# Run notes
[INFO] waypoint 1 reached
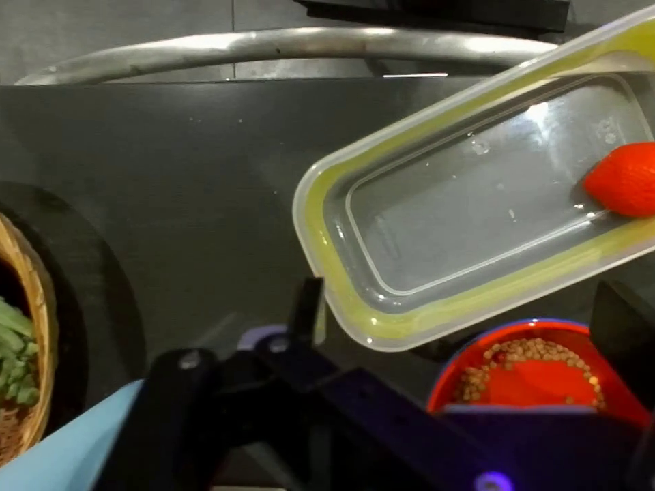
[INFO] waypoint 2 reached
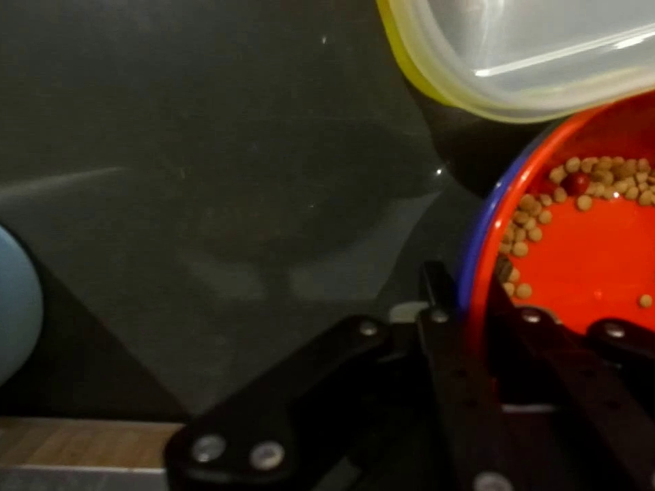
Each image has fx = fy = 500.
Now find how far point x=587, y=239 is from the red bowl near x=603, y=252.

0.3 in

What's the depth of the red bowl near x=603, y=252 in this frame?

7.1 in

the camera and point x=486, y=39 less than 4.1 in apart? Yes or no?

No

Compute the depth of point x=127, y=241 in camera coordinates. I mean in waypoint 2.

7.3 in

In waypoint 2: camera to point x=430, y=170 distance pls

7.1 in

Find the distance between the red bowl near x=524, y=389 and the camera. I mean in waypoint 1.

12.5 in

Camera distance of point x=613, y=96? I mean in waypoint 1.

11.7 in

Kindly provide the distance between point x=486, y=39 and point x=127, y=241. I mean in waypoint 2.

5.7 in

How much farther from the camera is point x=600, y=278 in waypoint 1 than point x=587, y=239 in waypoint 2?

5.1 in

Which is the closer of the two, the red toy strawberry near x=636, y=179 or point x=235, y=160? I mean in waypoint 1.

The red toy strawberry near x=636, y=179

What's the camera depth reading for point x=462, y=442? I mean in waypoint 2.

3.0 in

